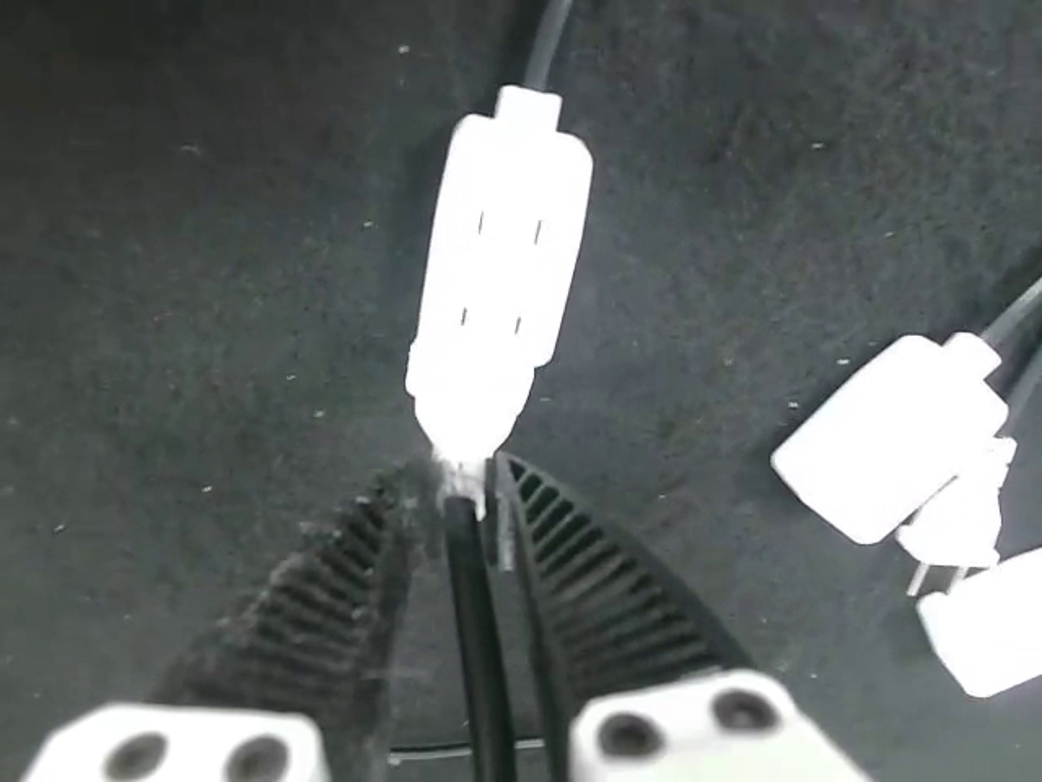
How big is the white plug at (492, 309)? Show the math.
Physical span ≈ 7.7 cm
Opposite edges: (465, 464), (532, 92)
Apparent span = √((532 - 465)² + (464 - 92)²) = 378 px
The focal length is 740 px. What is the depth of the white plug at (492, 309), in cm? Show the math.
Distance = focal length · physical span / apparent span = 740 · 7.7 / 378 = 15.1 cm
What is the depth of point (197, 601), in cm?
21.5
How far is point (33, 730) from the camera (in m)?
0.233
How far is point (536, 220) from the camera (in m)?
0.149
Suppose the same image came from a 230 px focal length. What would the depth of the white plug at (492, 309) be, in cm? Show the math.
Distance = focal length · physical span / apparent span = 230 · 7.7 / 378 = 4.7 cm
